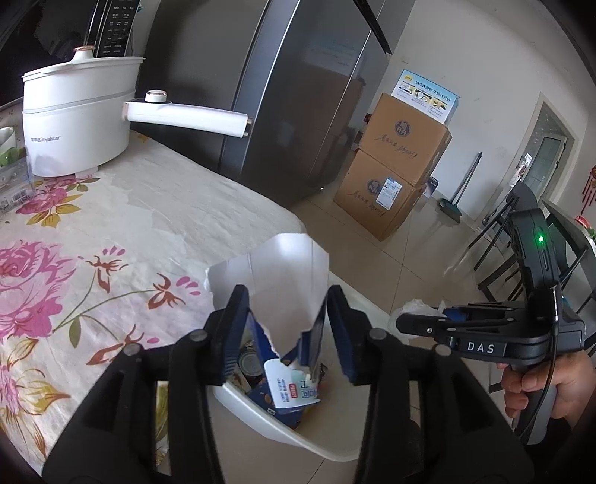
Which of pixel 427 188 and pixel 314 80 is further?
pixel 427 188

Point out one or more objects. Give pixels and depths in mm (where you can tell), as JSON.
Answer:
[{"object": "grey fridge", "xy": [298, 93], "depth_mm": 458}, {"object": "white electric pot", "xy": [78, 115]}, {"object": "tin can", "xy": [250, 363], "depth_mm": 352}, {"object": "floral cloth", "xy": [93, 261], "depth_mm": 160}, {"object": "white trash bin", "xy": [320, 428], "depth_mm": 346}]

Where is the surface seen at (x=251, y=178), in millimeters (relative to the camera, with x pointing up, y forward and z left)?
(132, 524, 86)

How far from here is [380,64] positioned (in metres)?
0.735

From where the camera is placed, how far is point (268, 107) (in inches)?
16.01

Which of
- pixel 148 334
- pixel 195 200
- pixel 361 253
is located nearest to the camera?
pixel 148 334

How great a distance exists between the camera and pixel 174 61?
445 millimetres

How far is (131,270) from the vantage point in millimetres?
173

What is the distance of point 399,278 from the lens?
2.747 feet

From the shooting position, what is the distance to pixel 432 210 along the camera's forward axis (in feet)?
5.898

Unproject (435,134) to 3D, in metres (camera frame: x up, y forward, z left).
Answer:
(0.396, 0.704, -0.582)

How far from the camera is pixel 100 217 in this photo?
0.656 ft

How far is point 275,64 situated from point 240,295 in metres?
0.415

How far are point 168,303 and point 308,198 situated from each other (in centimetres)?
93.7

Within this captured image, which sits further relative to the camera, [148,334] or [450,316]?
[450,316]

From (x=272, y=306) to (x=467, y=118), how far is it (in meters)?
2.683

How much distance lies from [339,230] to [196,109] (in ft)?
2.510

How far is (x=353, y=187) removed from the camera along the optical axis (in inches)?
40.37
